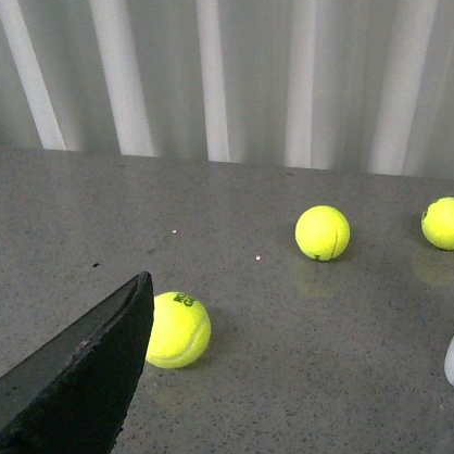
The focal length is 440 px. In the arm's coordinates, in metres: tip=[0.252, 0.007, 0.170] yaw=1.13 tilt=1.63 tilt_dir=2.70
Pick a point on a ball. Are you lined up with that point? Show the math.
Ball: at (180, 335)
Going straight down, the gripper lands: below the image
Gap right in the image ≈ -0.094 m
Gap up in the image ≈ 0.197 m
Image right, in the arm's axes = (cos(yaw), sin(yaw)) = (cos(1.13), sin(1.13)) = (0.427, 0.904)
Image up, in the arm's axes = (-sin(yaw), cos(yaw)) = (-0.904, 0.427)
Move = gap right * image right + gap up * image up = -0.094 * (0.427, 0.904) + 0.197 * (-0.904, 0.427) = (-0.218, -0.001) m
Target = tip + move = (0.252, 0.007) + (-0.218, -0.001) = (0.034, 0.006) m
Length of the move = sqrt((-0.218)^2 + (-0.001)^2) = 0.218 m
Lined up (within 0.02 m)? 0.218 >= 0.02, so no
